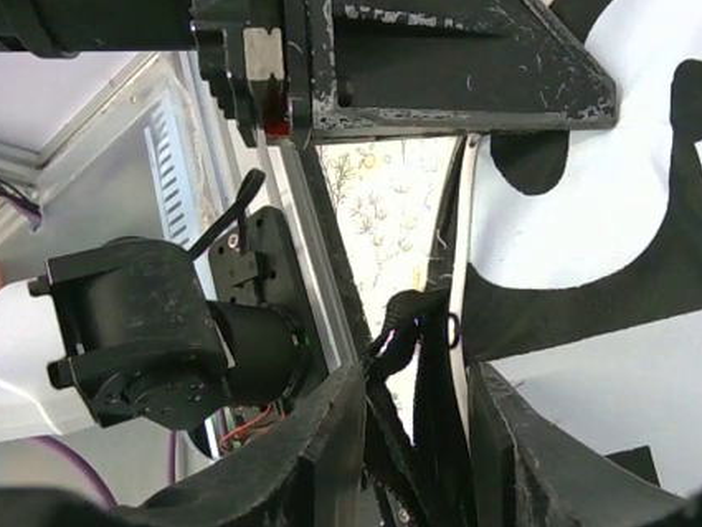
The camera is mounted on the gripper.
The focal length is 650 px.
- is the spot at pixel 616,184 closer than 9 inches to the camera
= Yes
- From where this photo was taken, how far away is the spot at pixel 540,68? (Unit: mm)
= 153
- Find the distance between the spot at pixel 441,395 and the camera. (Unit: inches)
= 6.1
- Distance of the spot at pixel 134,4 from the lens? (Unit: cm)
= 14.1
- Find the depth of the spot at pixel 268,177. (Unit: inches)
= 18.2
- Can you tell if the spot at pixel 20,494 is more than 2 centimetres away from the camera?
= Yes
